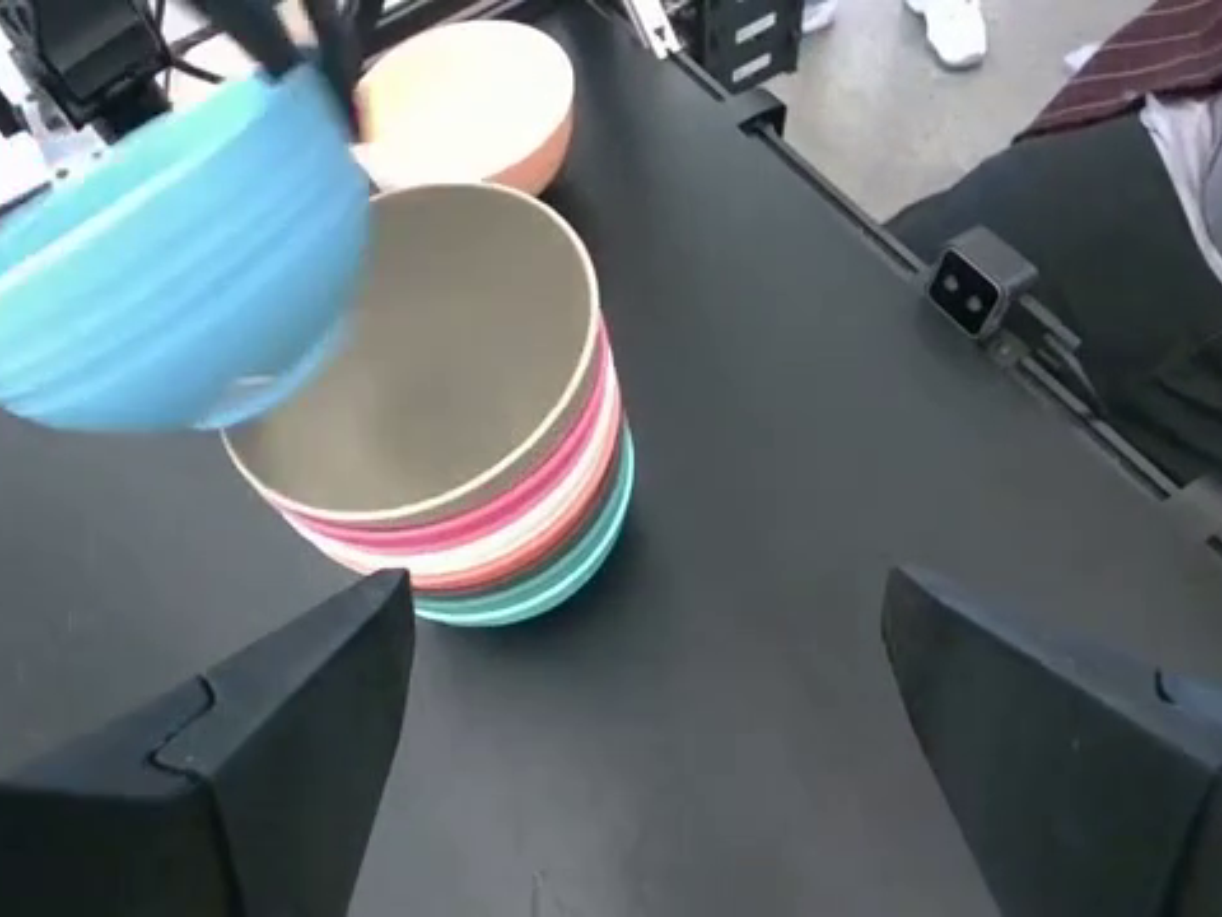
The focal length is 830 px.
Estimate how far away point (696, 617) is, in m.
0.421
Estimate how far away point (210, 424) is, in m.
0.253
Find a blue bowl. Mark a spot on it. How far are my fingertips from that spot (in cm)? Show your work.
Where the fingertips would meet: at (655, 611), depth ≈ 11.0 cm
Blue bowl: at (141, 255), depth ≈ 19.7 cm
Forward = object depth − fingertip depth = 19.7 − 11.0 = 8.7 cm
Right of the fingertips ≈ -11.6 cm
Down from the fingertips ≈ -7.0 cm
Total distance = √(forward² + right² + down²) = √(8.7² + (-11.6)² + (-7.0)²) = 16.1 cm
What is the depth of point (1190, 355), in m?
0.683
